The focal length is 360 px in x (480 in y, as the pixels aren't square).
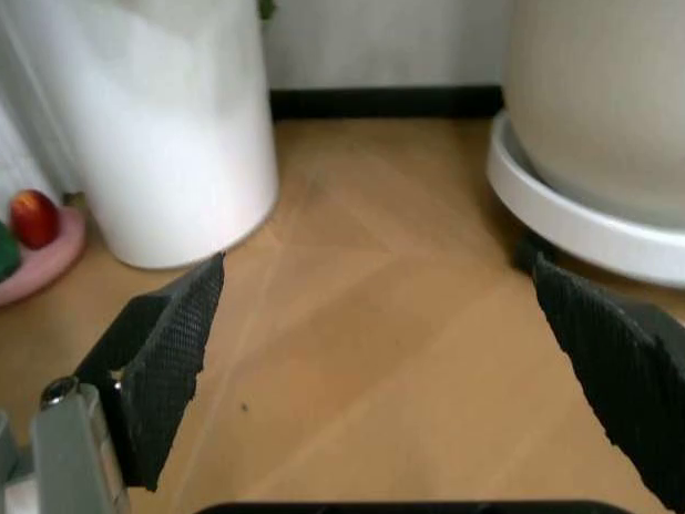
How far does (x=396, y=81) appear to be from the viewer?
0.90 meters

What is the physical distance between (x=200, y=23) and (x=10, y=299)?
0.49 meters

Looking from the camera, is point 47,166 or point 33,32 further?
point 47,166

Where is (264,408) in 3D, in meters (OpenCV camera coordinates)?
(-0.098, 0.142, 0.444)

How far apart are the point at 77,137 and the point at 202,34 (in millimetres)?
229

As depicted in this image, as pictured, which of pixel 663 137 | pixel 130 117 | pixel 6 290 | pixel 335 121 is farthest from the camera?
pixel 335 121

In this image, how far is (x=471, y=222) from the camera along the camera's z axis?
2.097 feet

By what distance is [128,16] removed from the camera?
419 mm

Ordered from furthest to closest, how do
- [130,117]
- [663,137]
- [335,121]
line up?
[335,121]
[130,117]
[663,137]

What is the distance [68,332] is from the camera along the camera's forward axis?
549 mm

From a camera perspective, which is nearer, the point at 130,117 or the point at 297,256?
the point at 130,117

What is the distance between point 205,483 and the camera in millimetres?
391

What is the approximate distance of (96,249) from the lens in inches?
26.41

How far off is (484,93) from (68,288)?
2.992 feet

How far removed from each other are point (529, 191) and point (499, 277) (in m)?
0.11

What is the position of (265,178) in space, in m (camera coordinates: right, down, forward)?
(-0.129, -0.098, 0.600)

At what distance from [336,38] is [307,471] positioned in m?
0.77

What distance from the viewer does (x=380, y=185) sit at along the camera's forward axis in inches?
29.11

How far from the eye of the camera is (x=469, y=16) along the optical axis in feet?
2.58

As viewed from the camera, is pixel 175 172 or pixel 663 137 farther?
pixel 175 172

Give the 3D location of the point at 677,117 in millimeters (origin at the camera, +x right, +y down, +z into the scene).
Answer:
(328, -102, 349)

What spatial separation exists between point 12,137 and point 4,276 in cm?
19.7

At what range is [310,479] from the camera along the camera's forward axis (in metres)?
0.38
